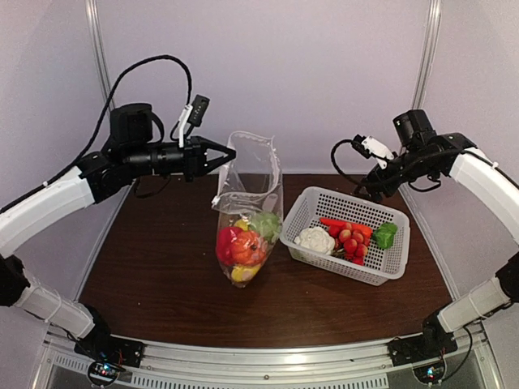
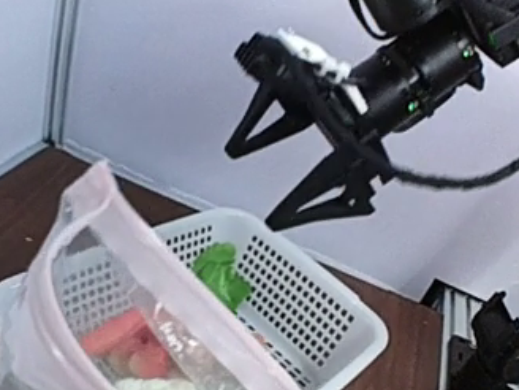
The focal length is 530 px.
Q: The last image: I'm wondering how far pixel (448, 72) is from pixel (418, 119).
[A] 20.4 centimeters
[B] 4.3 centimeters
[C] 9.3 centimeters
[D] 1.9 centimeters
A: [B] 4.3 centimeters
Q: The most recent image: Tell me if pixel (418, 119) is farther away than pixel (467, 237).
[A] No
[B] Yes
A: [A] No
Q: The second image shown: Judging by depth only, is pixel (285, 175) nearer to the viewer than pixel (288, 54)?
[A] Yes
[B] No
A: [B] No
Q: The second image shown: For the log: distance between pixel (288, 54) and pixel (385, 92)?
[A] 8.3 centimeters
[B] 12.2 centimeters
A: [A] 8.3 centimeters
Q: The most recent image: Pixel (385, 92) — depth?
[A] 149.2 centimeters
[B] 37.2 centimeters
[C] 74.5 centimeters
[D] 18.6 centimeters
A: [B] 37.2 centimeters
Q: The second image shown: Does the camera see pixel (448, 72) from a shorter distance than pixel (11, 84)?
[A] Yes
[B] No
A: [A] Yes
